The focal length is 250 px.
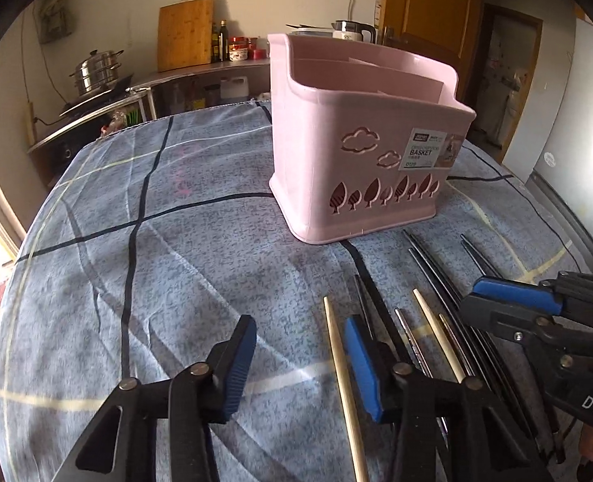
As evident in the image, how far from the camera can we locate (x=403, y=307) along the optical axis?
0.144 metres

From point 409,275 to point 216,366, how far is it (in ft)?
0.457

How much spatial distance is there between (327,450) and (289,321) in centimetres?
7.5

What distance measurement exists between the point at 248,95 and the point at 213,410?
4.861 ft

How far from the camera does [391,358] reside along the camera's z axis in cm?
7.9

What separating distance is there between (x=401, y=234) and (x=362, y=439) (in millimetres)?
153

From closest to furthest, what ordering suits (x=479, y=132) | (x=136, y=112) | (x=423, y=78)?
(x=423, y=78) < (x=136, y=112) < (x=479, y=132)

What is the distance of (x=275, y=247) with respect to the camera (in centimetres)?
17.3

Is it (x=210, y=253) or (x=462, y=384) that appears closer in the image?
(x=462, y=384)

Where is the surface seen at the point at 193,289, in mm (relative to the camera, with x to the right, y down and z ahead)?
(-65, 30, 147)

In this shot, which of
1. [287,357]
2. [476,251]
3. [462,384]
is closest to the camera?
[462,384]

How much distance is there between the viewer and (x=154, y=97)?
836mm

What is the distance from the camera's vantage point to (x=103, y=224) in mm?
187

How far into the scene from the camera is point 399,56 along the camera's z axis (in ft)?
0.571

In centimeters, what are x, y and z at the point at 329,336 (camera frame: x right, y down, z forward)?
(1.8, 5.2, 13.0)

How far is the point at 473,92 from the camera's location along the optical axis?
6.776 ft

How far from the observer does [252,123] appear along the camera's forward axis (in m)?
0.336

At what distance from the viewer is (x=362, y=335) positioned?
9.5 centimetres

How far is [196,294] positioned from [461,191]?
291 mm

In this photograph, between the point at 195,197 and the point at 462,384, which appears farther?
the point at 195,197

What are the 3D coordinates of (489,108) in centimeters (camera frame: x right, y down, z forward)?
(264.4, -190.9, 229.2)

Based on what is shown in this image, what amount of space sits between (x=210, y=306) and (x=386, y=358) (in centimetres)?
10.4

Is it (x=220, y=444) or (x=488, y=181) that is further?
(x=488, y=181)
